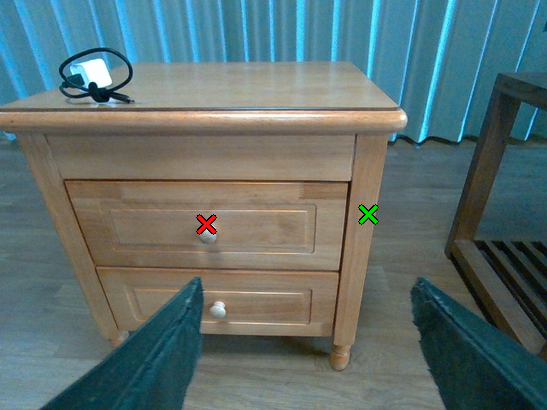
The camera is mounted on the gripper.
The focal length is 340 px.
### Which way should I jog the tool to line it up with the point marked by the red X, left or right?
Left.

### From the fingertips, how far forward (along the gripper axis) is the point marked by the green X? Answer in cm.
30.9 cm.

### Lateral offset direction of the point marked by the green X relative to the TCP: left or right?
Right.

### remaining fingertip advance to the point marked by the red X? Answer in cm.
31.9 cm.

